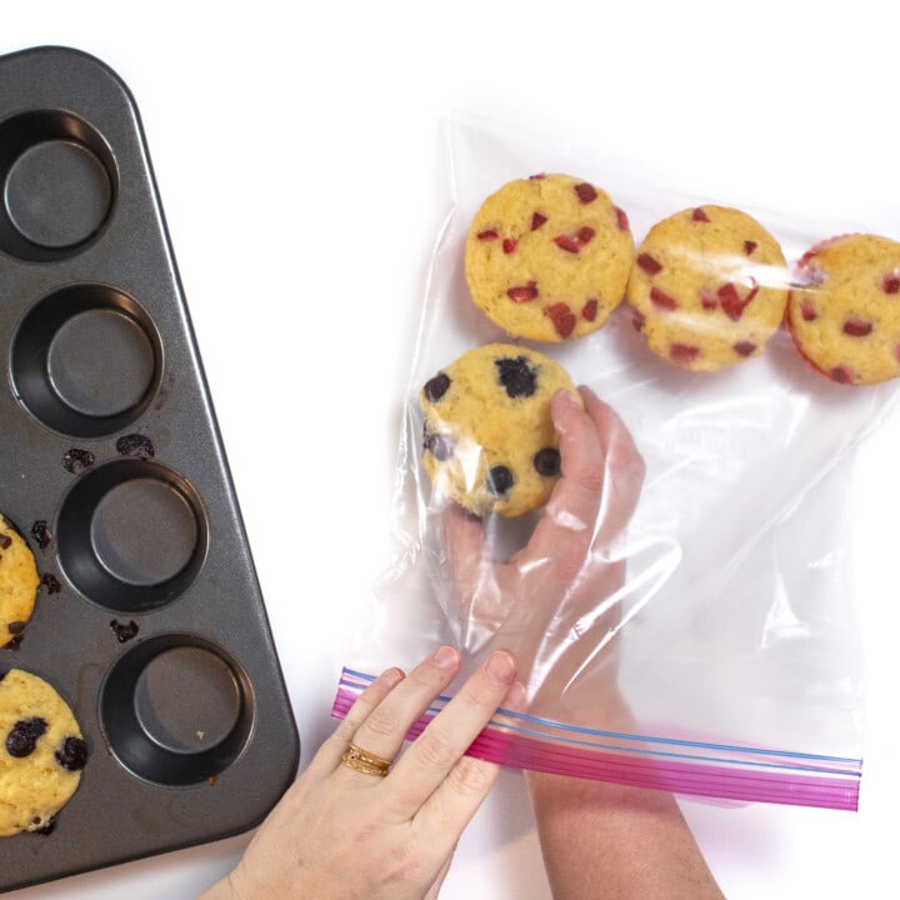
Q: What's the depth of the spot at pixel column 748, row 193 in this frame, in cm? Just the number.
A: 67.5
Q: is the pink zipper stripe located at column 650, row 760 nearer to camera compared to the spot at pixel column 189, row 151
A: yes
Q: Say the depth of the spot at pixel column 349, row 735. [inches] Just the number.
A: 23.8
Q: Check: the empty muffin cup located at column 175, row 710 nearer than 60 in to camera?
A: yes
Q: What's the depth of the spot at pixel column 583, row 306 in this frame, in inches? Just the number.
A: 24.3
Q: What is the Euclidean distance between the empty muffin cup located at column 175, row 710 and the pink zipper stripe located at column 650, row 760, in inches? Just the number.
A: 9.2
